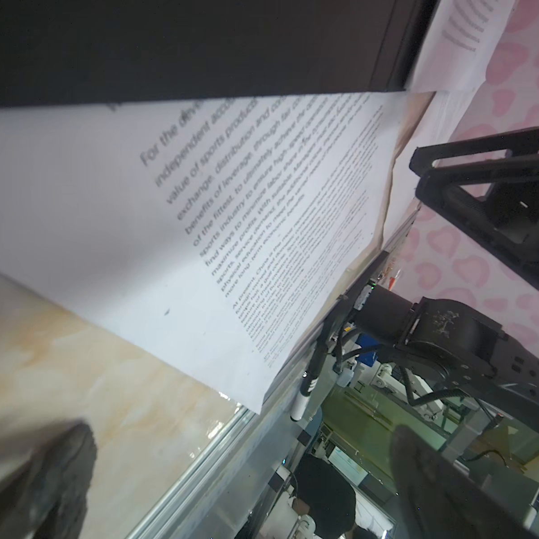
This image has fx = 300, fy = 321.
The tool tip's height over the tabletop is 37 mm.
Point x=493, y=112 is 19 mm above the tabletop.
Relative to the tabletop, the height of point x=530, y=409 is 194 mm.
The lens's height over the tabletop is 58 mm.
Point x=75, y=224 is 0 mm above the tabletop.
